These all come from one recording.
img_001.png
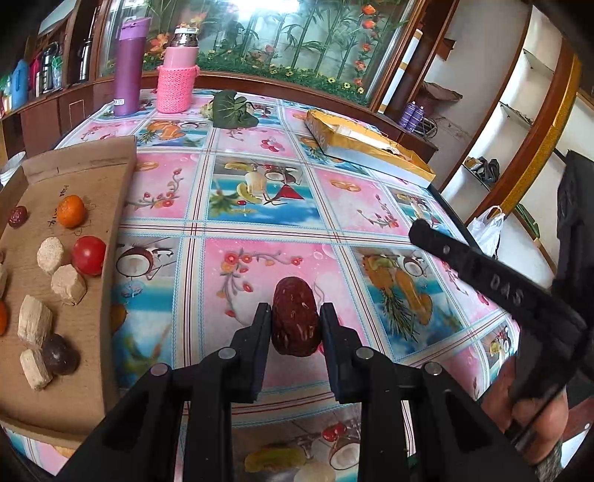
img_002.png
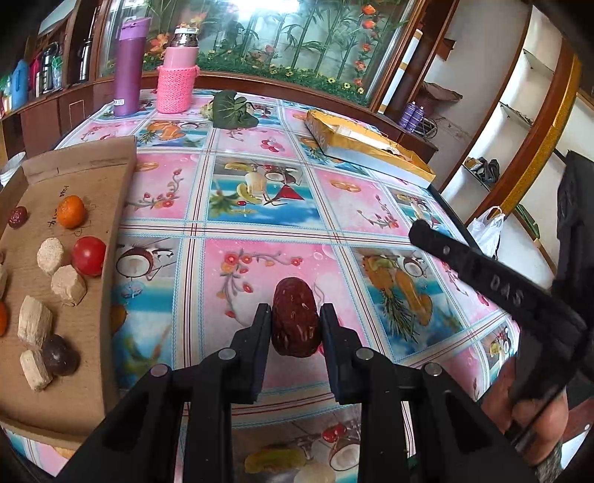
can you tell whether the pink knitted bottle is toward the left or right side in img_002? Left.
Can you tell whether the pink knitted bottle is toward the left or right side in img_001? Left.
